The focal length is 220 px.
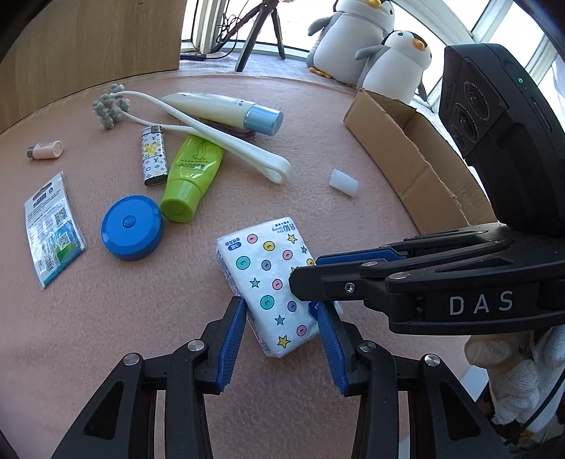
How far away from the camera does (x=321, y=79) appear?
411 mm

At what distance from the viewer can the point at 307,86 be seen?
35.4cm

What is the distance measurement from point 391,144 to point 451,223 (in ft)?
0.374

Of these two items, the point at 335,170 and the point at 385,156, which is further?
the point at 385,156

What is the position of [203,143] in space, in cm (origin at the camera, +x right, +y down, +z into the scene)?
(-7.3, -8.0, 18.9)

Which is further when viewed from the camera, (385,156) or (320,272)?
(385,156)

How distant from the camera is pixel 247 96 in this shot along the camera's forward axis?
0.922 ft

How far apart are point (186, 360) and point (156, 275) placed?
9.0cm

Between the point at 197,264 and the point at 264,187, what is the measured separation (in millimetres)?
91

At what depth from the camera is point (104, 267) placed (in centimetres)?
12.5

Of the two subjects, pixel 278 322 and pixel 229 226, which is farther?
pixel 229 226

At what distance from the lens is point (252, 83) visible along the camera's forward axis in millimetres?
309

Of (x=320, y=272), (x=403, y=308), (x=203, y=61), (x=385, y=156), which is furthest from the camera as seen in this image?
(x=203, y=61)

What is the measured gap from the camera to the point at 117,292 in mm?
120

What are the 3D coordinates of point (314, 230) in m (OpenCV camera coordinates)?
(0.027, 0.000, 0.190)

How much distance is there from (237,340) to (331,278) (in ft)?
0.170

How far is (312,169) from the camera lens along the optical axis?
23.0cm

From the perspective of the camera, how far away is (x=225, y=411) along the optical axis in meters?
0.102

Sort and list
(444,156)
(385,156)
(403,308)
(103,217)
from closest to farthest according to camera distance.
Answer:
1. (403,308)
2. (103,217)
3. (385,156)
4. (444,156)

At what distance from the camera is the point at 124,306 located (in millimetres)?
117

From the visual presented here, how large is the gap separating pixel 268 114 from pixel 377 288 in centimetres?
19.0

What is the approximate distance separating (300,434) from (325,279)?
115 millimetres

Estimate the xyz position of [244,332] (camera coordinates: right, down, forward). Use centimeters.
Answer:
(-2.5, 6.7, 13.3)
